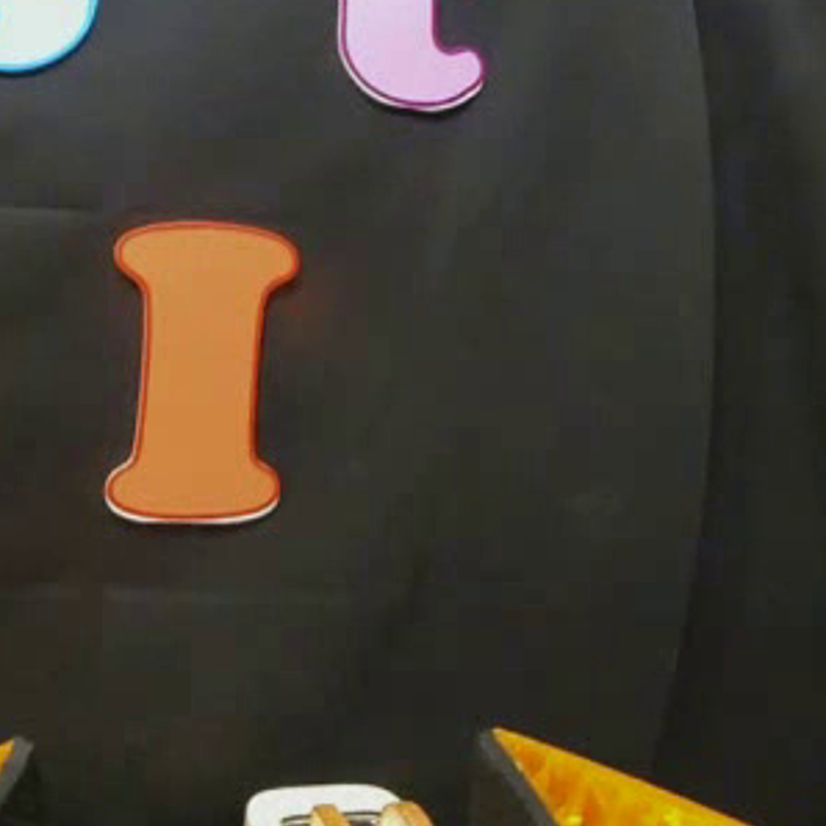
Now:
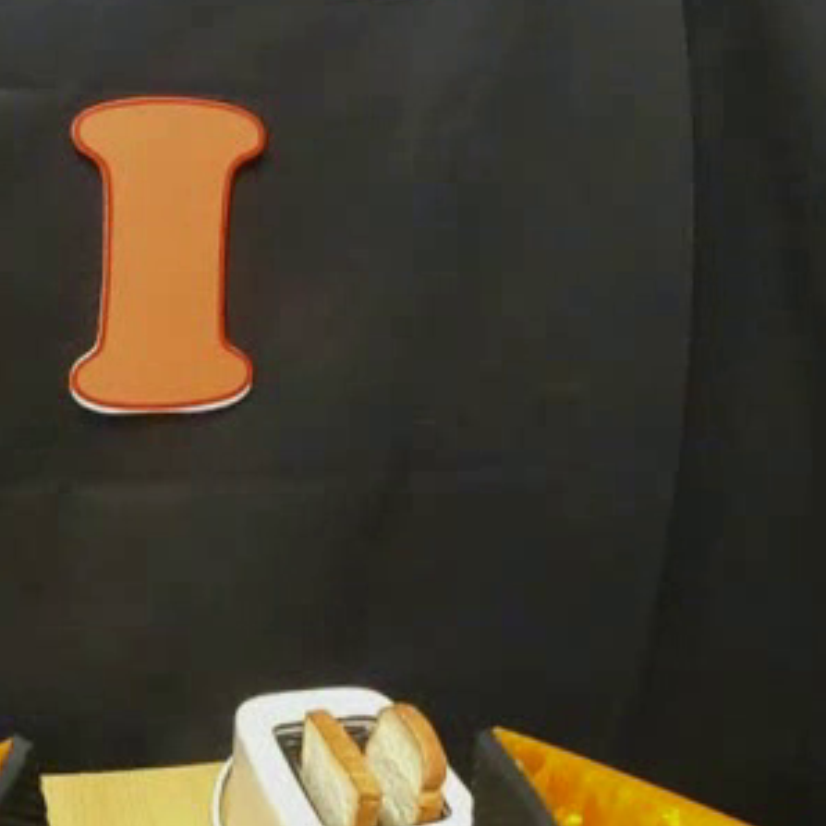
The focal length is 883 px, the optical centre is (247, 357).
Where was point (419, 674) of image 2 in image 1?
[427, 778]
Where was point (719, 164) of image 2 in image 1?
[740, 281]
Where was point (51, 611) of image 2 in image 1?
[78, 702]
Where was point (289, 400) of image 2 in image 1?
[315, 514]
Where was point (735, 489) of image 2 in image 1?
[748, 599]
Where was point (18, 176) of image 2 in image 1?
[62, 292]
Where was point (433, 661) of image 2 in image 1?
[448, 761]
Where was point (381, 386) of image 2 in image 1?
[404, 499]
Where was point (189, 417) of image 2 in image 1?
[218, 528]
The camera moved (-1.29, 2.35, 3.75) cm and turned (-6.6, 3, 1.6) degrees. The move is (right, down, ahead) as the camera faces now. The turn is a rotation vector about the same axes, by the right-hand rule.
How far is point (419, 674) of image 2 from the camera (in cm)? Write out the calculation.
Same point in image 1: (427, 778)
Lens distortion: too large to triangulate
Estimated depth ≈ 87.2 cm
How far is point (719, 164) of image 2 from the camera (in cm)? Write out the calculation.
Same point in image 1: (740, 281)
Lens distortion: too large to triangulate
Estimated depth ≈ 80.2 cm
